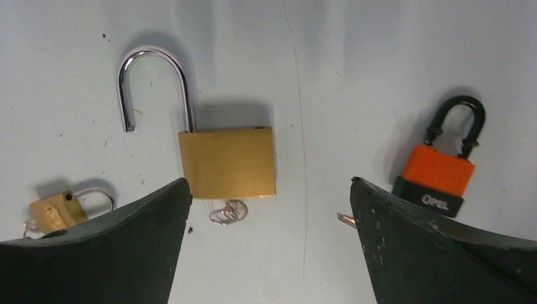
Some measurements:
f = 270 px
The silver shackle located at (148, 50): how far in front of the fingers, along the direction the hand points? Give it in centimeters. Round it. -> 9 cm.
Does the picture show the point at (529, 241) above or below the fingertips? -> Below.
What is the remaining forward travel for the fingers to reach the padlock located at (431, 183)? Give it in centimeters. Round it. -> 2 cm.
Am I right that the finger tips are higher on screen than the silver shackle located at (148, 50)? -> No.
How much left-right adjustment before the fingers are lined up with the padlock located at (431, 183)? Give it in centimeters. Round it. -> Right by 11 cm.
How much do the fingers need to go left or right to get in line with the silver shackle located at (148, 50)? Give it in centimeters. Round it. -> Left by 8 cm.
